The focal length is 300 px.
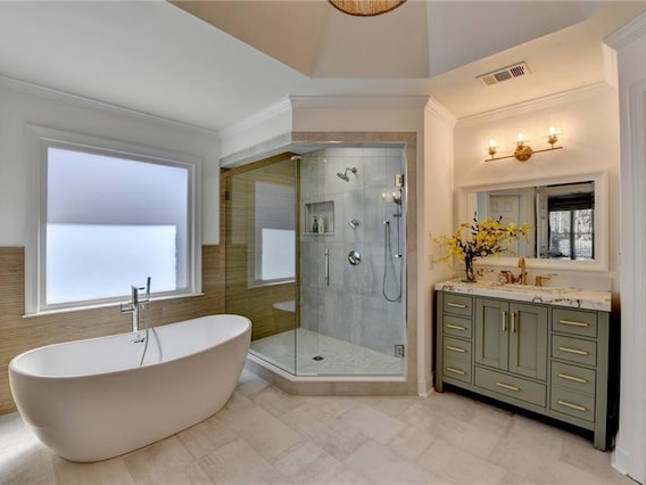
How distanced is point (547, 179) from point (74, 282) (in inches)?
163

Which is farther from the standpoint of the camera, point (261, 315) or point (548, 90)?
point (261, 315)

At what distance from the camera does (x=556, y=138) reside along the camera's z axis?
2499mm

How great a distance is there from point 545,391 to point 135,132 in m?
4.03

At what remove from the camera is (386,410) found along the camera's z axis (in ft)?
7.76

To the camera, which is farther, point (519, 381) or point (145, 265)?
point (145, 265)

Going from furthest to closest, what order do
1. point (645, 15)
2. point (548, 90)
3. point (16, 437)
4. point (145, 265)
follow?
point (145, 265)
point (548, 90)
point (16, 437)
point (645, 15)

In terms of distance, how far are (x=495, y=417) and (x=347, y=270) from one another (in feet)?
6.35

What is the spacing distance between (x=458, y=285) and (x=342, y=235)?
1.45 meters

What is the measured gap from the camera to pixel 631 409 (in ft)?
5.56

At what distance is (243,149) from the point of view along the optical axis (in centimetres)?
320

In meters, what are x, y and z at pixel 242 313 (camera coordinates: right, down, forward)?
(-0.93, 0.83, 3.52)

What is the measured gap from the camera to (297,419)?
2.26 metres

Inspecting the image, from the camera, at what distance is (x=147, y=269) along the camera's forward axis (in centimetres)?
304

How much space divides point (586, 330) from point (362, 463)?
1.68m

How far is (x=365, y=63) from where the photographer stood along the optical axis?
87.2 inches

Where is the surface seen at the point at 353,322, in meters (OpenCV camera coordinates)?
(0.36, 0.95, 3.56)

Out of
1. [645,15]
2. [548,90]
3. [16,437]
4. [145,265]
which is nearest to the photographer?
[645,15]

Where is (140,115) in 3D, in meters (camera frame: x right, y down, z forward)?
(-1.72, -1.20, 2.88)

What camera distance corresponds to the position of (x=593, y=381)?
1933mm

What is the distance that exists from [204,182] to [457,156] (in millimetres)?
2731

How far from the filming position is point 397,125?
2596mm

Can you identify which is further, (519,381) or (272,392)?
(272,392)
